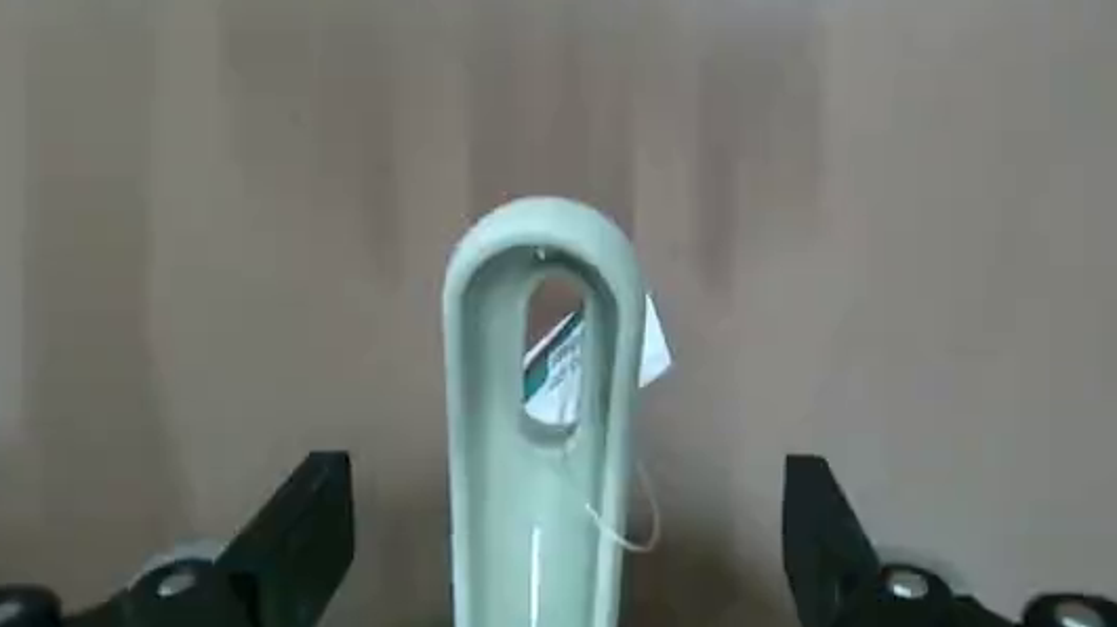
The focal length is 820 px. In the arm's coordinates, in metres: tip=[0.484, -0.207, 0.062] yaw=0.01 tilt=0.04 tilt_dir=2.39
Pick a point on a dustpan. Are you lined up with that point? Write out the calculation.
Dustpan: at (535, 495)
Spot straight below the gripper: (572, 474)
Error right in the picture ≈ -0.007 m
Error up in the picture ≈ -0.003 m
Picture right, in the arm's axes = (cos(yaw), sin(yaw)) = (cos(0.01), sin(0.01)) = (1.000, 0.010)
Picture up, in the arm's axes = (-sin(yaw), cos(yaw)) = (-0.010, 1.000)
Move = error right * picture right + error up * picture up = -0.007 * (1.000, 0.010) + (-0.003) * (-0.010, 1.000) = (-0.007, -0.003) m
Goal = tip + move = (0.484, -0.207) + (-0.007, -0.003) = (0.477, -0.210) m
Length of the move = sqrt((-0.007)^2 + (-0.003)^2) = 0.008 m
Lined up (within 0.02 m)? 0.008 < 0.02, so yes
